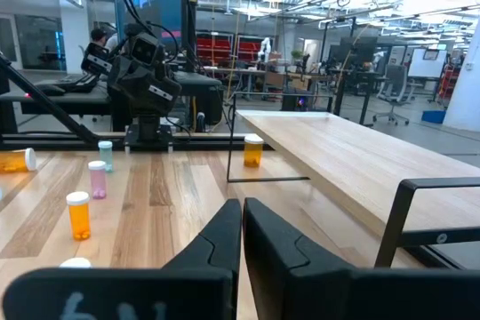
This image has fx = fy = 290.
If the goal is to move the gripper toward the pink bottle, is the correct sideways direction left or right?
left

To bring the white cap at 78,198 into line with the stationary gripper, toward which side of the picture should it be moved?
right

Assess: does a 550 millimeters forward motion of the gripper leave the fingertips short of the pink bottle?
No

